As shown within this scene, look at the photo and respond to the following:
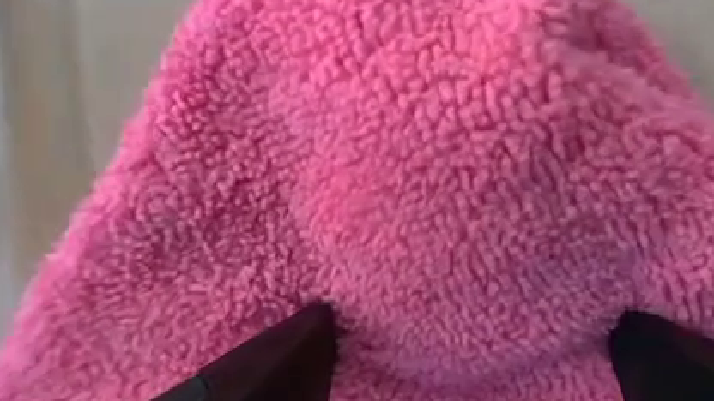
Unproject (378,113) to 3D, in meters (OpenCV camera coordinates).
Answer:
(0.004, -0.015, 0.095)

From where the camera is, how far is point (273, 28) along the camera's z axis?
0.322ft

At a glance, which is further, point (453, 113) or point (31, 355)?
point (31, 355)

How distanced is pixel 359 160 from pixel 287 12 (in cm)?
2.7

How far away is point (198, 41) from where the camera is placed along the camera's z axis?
3.92 inches

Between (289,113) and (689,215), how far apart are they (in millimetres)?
73

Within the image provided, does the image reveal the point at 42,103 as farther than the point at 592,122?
Yes

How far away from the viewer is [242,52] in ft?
0.327

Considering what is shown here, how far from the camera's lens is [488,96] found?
0.090 meters

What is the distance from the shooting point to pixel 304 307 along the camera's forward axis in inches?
4.07

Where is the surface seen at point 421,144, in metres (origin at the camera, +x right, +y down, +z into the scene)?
(0.011, -0.009, 0.094)

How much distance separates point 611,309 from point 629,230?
1.6 centimetres

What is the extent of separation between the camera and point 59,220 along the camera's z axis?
0.391ft

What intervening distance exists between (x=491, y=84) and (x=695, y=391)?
0.056 m

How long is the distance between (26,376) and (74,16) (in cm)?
6.9

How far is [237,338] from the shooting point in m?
0.110

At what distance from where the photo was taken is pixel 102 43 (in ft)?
0.371

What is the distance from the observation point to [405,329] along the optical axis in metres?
0.103

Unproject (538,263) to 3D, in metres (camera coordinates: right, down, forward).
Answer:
(0.033, 0.011, 0.097)
